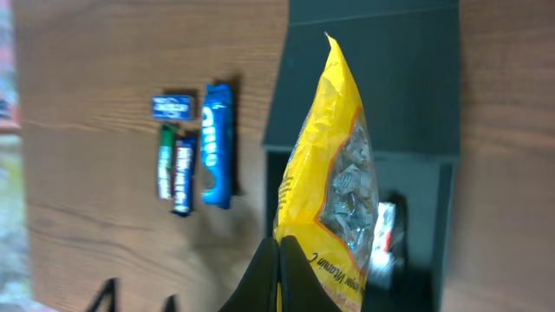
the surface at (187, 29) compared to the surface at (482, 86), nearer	the surface at (482, 86)
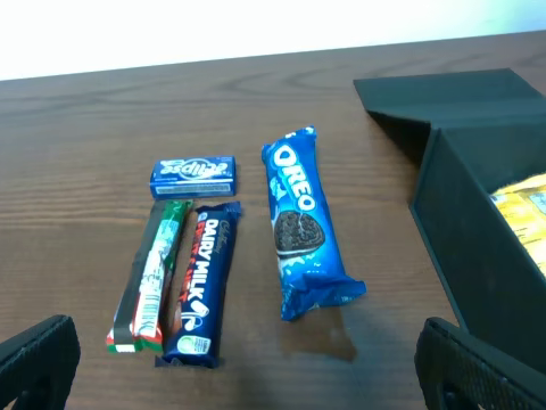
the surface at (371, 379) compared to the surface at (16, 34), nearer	the surface at (371, 379)
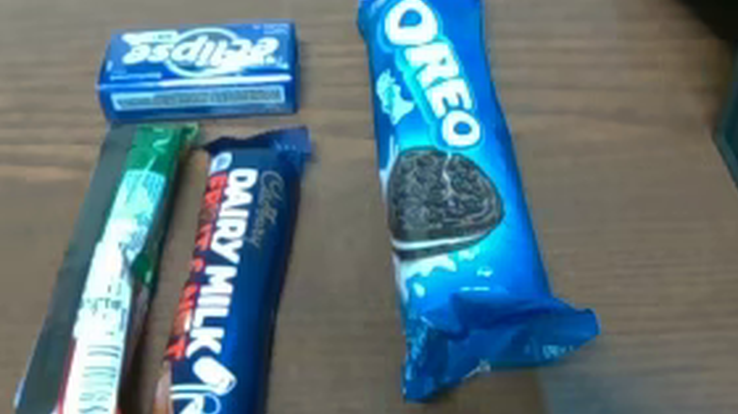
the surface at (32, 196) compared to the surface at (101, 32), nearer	the surface at (32, 196)
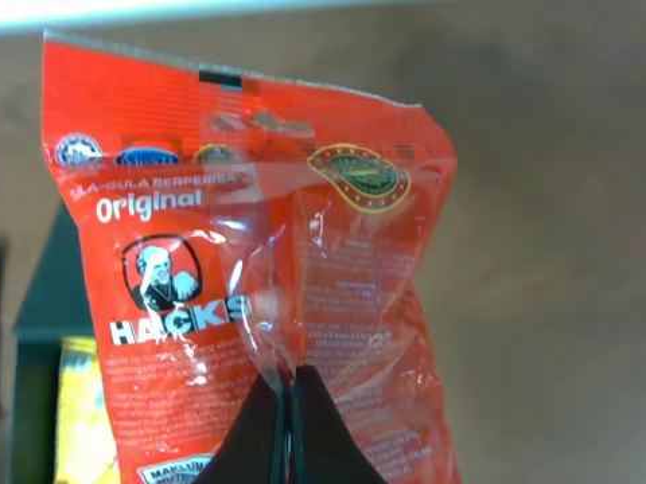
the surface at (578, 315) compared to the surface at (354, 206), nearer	the surface at (354, 206)
